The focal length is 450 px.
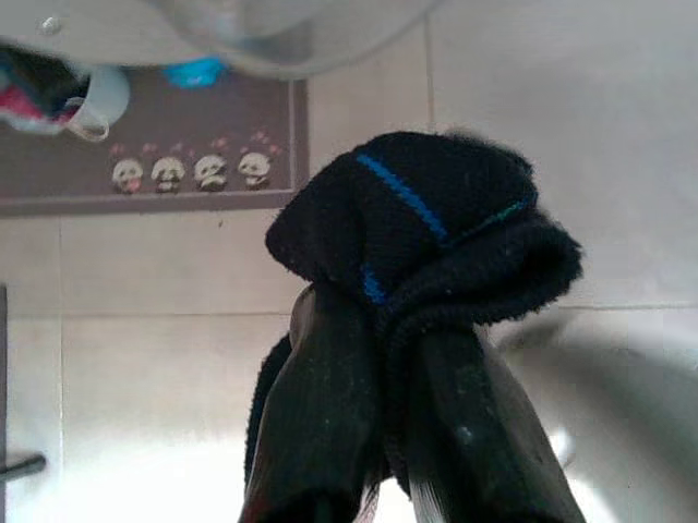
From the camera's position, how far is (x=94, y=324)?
25.97 inches

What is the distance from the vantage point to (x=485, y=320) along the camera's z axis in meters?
0.065

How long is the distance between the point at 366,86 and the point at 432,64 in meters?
0.096

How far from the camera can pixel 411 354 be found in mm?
67

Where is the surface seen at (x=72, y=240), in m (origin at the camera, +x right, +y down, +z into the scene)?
(-0.427, -0.028, 0.666)

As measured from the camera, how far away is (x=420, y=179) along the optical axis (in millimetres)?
72

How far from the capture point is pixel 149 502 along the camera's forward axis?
25.38 inches

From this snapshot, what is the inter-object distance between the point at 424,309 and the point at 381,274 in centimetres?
1.1

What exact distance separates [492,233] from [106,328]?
0.716 m

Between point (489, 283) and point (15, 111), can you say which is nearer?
point (489, 283)

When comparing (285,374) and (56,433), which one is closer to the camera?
(285,374)

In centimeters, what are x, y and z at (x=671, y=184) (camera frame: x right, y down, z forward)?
(43.5, -10.1, 60.0)

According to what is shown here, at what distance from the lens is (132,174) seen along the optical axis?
65.7 centimetres

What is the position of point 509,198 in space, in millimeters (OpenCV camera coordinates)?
(25, -10, 72)

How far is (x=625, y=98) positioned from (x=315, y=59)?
540 mm

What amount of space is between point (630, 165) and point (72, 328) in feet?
2.763

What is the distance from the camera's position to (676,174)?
0.600 meters

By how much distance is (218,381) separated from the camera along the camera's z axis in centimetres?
63.7

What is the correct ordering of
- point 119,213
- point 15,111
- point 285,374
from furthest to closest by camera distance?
point 119,213 → point 15,111 → point 285,374

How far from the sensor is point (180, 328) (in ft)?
2.117

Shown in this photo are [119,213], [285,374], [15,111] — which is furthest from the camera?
[119,213]

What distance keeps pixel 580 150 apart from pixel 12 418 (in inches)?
36.43
